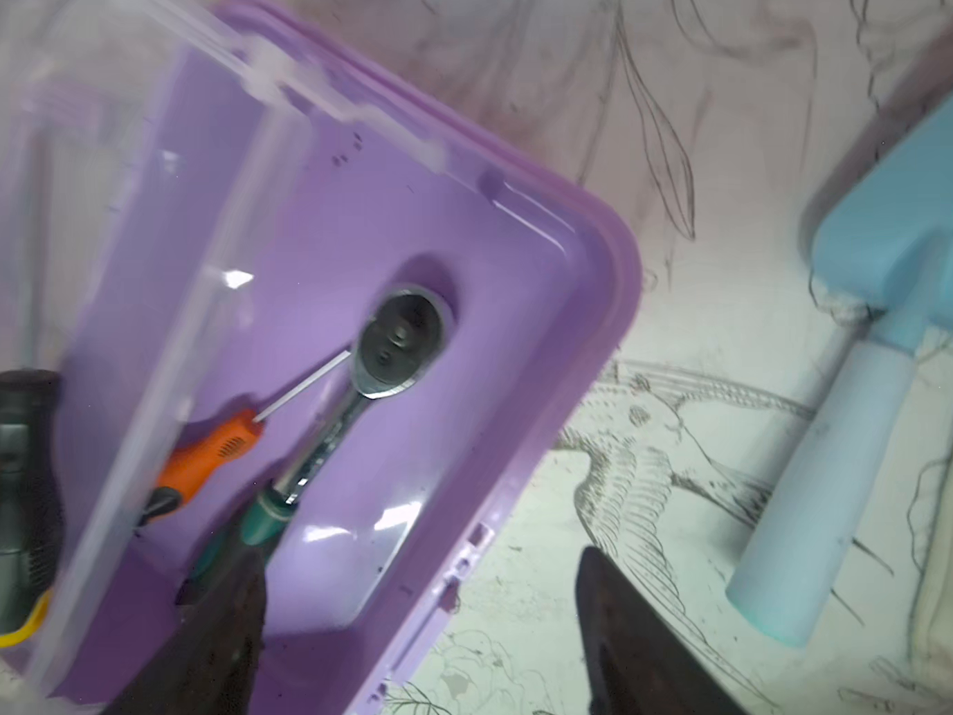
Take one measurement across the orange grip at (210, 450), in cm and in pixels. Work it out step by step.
True size ≈ 5.7 cm
Endpoints: (167, 487), (254, 415)
Apparent size = √((254 − 167)² + (487 − 415)²) = 113 px
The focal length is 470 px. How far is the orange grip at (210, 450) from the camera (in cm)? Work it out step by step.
Depth = focal length × true size / apparent size = 470 × 5.7 / 113 = 23.7 cm
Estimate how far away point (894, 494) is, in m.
0.173
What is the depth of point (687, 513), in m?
0.193
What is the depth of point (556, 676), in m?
0.215
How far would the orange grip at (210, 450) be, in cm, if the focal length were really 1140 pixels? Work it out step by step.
Depth = focal length × true size / apparent size = 1140 × 5.7 / 113 = 57.5 cm
